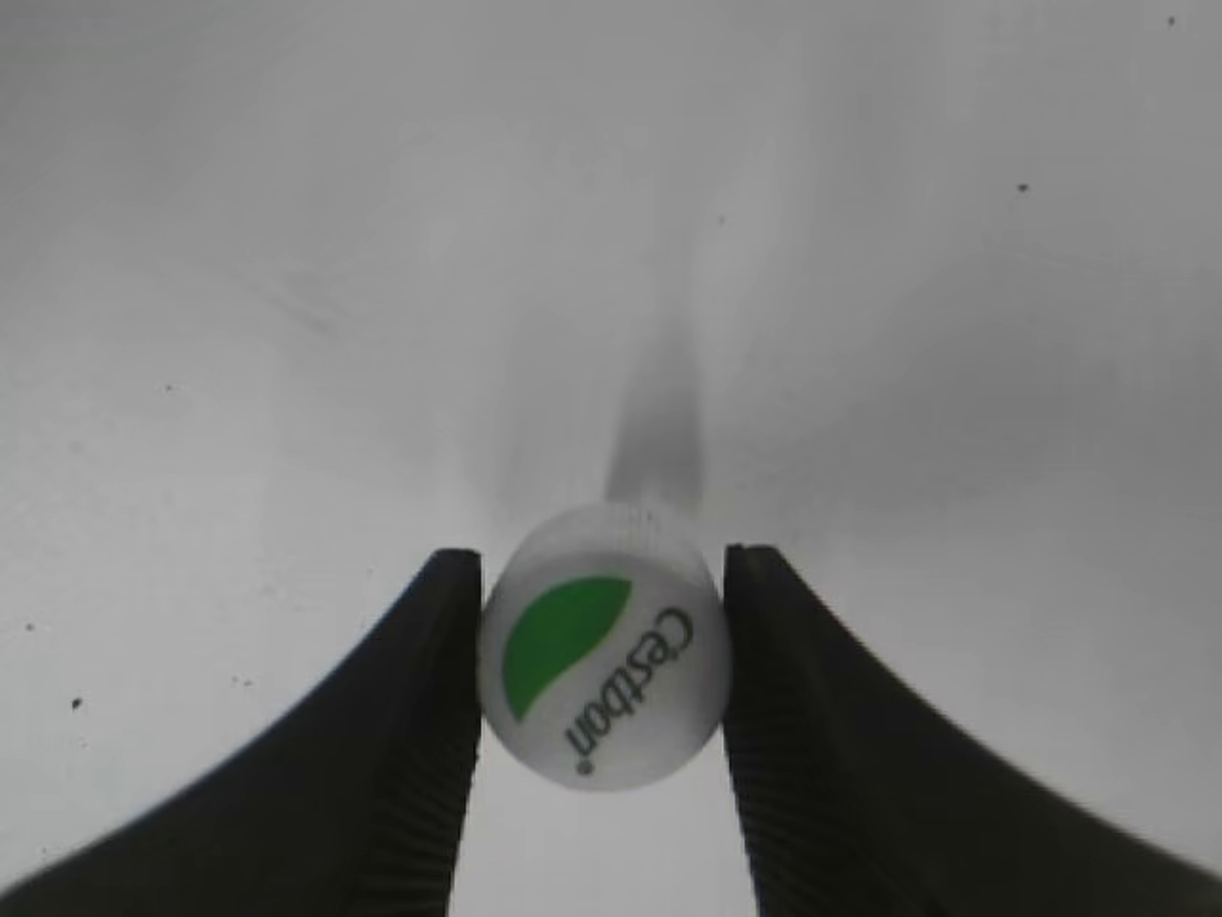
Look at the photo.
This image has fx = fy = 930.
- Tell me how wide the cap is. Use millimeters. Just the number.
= 30
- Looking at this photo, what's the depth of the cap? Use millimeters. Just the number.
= 108
